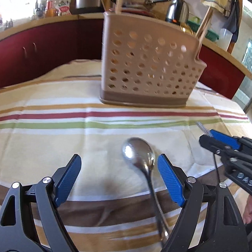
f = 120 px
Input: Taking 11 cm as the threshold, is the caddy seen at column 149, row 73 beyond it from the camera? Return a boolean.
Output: true
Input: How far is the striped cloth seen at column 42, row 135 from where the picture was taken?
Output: 14.0 cm
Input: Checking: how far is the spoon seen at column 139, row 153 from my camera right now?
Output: 14.2 cm
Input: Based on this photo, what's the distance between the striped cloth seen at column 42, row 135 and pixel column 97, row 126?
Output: 8.4 cm
